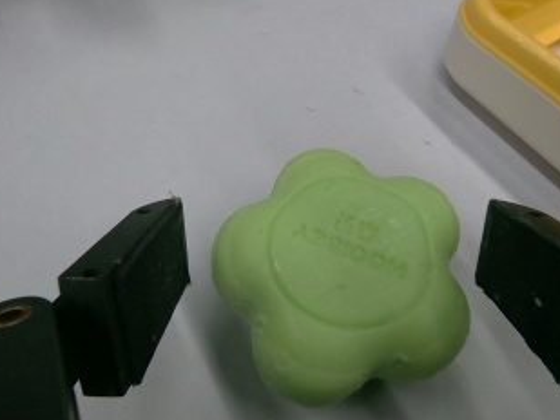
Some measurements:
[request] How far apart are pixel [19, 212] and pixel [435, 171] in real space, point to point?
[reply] 145 mm.
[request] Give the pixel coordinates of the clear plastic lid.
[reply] No clear plastic lid visible.
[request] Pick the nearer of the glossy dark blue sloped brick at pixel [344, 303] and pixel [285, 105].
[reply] Glossy dark blue sloped brick not found.
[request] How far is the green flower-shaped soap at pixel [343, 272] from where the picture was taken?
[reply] 86 mm.
